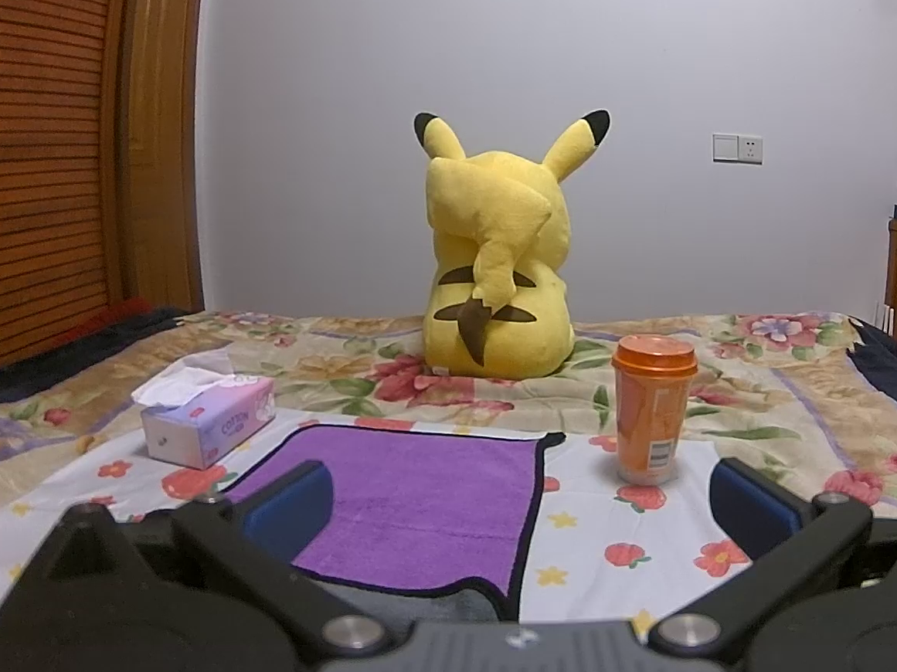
### which direction does the tissue box at 202,431 need to be dragged to reach the orange cup, right or left?
right

### Considering only the vertical axis of the image, is the tissue box at 202,431 down or up from the yellow plush toy?
down

### To place the tissue box at 202,431 at the yellow plush toy, which direction across the image would it travel, left or right?
right

### I'm curious, is the orange cup narrower than 1.4 in? Answer yes or no.
No

### From the yellow plush toy, which vertical direction in the image leads to the orange cup? Say up or down.
down

### Is the tissue box at 202,431 closer to the camera than the yellow plush toy? Answer closer if so, farther if not.
closer

